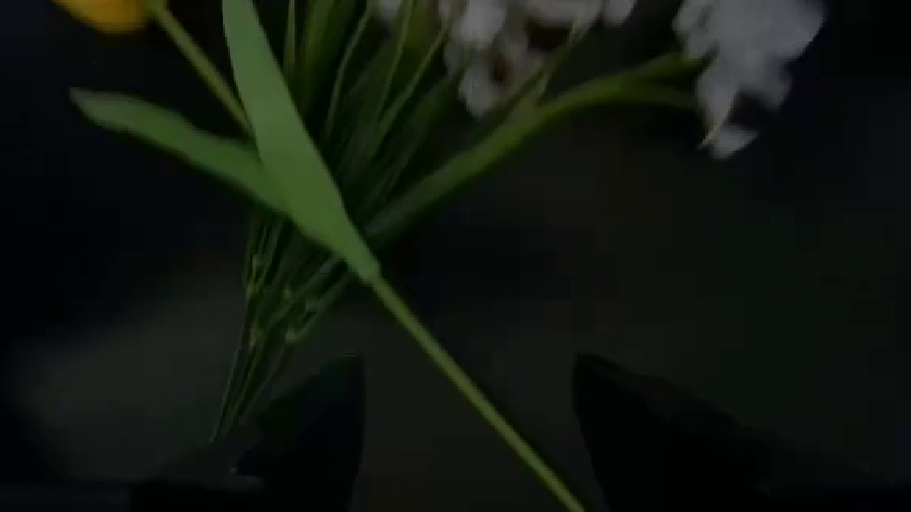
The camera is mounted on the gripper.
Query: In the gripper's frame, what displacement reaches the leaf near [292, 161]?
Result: left 5.6 cm, up 3.6 cm and forward 8.3 cm
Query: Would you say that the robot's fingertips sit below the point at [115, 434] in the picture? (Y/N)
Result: N
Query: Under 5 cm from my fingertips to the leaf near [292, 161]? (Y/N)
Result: N
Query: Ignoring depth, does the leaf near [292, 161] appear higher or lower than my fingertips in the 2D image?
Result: higher
